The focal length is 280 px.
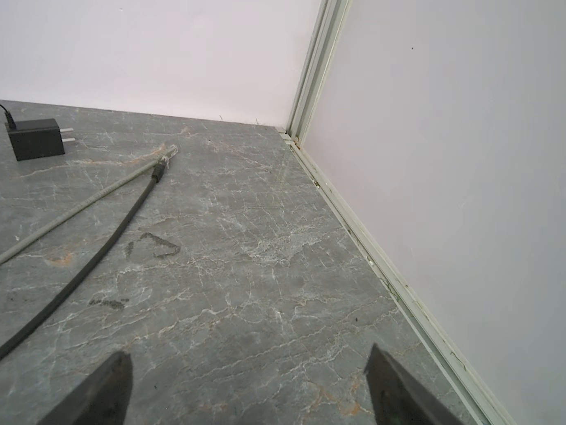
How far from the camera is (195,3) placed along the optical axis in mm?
418

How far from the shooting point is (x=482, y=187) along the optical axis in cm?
31.3

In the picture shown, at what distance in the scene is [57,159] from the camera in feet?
0.996

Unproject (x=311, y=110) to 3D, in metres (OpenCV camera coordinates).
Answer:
(0.054, -0.193, 0.567)

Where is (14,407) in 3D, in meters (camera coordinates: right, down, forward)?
(-0.157, 0.107, 0.144)

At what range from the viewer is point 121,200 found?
11.30 inches

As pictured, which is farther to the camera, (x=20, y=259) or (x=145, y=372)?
(x=20, y=259)

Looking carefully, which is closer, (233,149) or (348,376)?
(348,376)

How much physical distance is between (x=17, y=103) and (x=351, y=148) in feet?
1.723

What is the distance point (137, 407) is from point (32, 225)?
18.7cm

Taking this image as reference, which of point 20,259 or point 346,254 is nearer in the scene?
point 20,259

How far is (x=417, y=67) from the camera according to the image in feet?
1.223

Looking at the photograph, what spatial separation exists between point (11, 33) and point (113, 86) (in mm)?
138

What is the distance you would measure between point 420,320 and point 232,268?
215 mm

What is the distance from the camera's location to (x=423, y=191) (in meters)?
0.370

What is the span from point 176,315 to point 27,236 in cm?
15.5

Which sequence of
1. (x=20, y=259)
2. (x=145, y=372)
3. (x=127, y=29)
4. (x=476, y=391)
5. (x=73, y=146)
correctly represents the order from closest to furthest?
(x=145, y=372) < (x=20, y=259) < (x=476, y=391) < (x=73, y=146) < (x=127, y=29)

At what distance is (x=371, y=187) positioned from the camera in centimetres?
44.3

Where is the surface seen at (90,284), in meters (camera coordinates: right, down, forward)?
(-0.159, 0.055, 0.210)

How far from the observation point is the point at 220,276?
10.08 inches

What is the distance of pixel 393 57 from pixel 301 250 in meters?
0.288

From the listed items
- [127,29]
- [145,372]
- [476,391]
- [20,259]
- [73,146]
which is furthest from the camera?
[127,29]

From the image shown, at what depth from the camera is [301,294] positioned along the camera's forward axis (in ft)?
0.890
